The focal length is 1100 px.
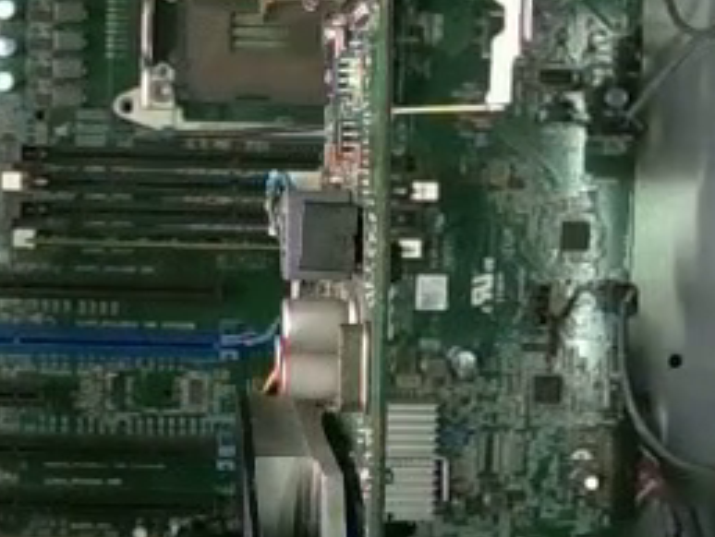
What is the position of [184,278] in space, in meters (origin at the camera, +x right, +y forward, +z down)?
(-0.065, 0.403, 0.004)

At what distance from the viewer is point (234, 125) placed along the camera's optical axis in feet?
1.317

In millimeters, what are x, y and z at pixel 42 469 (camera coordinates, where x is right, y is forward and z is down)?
(-119, 404, 76)

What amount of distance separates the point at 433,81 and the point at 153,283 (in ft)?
0.421

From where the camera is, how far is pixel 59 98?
1.277 feet

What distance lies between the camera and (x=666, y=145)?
0.436 meters

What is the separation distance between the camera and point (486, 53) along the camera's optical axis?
1.350 feet

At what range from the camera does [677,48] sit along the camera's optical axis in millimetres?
424

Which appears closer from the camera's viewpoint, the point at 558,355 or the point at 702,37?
the point at 702,37

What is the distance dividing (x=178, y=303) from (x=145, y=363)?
26 mm

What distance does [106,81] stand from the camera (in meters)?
0.395

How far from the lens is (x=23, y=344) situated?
394mm

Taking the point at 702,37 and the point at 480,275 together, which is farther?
the point at 480,275

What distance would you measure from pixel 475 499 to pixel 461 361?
5.4cm

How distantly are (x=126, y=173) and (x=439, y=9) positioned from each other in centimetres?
13.1

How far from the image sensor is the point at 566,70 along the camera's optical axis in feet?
1.322
